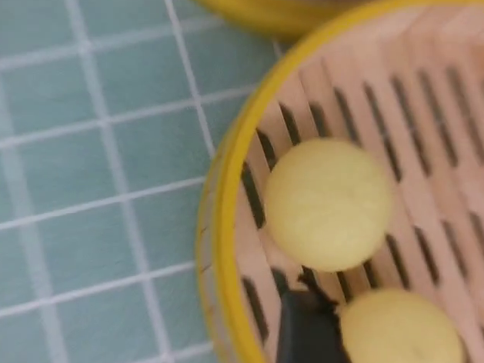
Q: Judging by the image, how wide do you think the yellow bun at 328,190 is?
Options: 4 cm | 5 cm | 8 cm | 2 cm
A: 5 cm
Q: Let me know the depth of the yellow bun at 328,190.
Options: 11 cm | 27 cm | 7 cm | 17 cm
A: 27 cm
